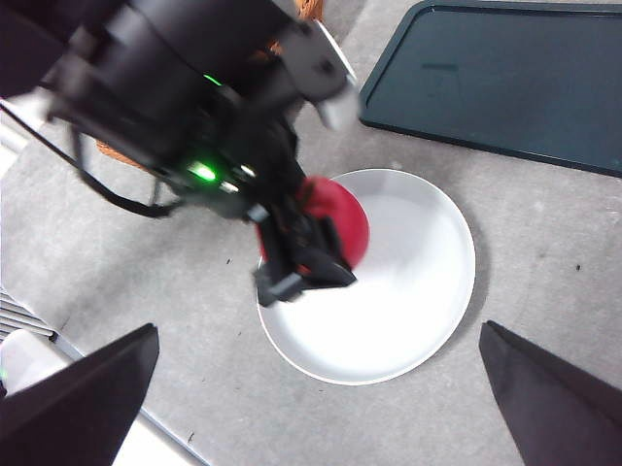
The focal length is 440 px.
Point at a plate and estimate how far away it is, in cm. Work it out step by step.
Location: (418, 292)
Edge pixels: (320, 379), (435, 186)
Size in the image = sqrt((435 - 320)^2 + (379 - 186)^2) = 225 px
Actual size: about 18.0 cm
Distance from the camera = focal length * actual size / size in the image = 440 * 18.0 / 225 = 35.2 cm
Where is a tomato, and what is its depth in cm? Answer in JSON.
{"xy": [340, 218], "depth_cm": 28.6}
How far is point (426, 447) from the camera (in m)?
0.297
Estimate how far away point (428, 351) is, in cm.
30.8
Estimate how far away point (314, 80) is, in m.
0.206
